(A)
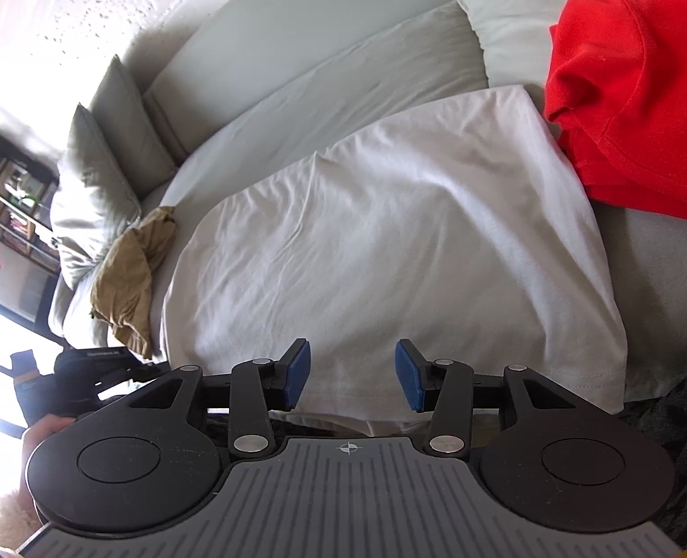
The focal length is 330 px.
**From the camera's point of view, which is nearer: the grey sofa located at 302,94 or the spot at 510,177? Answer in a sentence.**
In this photo, of the grey sofa located at 302,94 and the spot at 510,177, the one closer to the camera is the spot at 510,177.

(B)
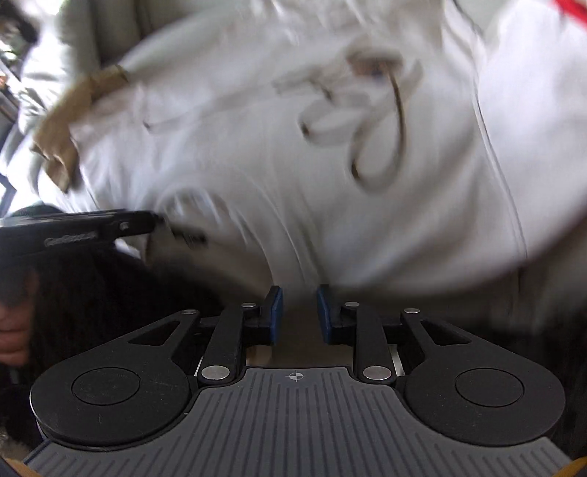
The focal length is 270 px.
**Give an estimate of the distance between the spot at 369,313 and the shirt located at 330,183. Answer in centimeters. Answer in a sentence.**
The real-world distance between the spot at 369,313 and the shirt located at 330,183 is approximately 8.4 centimeters.

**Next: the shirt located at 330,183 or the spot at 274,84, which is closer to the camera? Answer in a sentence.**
The shirt located at 330,183 and the spot at 274,84 differ in depth, and the closer of them is the shirt located at 330,183.

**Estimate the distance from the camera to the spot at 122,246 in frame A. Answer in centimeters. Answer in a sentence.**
The estimated depth of the spot at 122,246 in frame A from the camera is 44.1 centimeters.

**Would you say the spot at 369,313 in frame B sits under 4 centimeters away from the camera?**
No.

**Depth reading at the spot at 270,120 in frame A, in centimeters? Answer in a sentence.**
The picture puts the spot at 270,120 in frame A at a depth of 52.0 centimeters.

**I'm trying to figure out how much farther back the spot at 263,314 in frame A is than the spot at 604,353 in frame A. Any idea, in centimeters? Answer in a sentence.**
The extra depth of the spot at 263,314 in frame A over the spot at 604,353 in frame A is 15.3 centimeters.

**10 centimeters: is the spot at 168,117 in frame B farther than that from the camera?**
Yes.

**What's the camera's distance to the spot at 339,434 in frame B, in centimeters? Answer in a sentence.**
From the lens, the spot at 339,434 in frame B is about 4.0 centimeters away.

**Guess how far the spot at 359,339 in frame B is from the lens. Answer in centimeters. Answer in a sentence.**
In camera coordinates, the spot at 359,339 in frame B has a depth of 7.3 centimeters.

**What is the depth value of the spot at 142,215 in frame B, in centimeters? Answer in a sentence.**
The z-distance from the camera to the spot at 142,215 in frame B is 17.7 centimeters.

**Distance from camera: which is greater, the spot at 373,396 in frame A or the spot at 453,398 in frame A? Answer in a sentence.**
Between the spot at 373,396 in frame A and the spot at 453,398 in frame A, the one lying at greater depth is the spot at 373,396 in frame A.

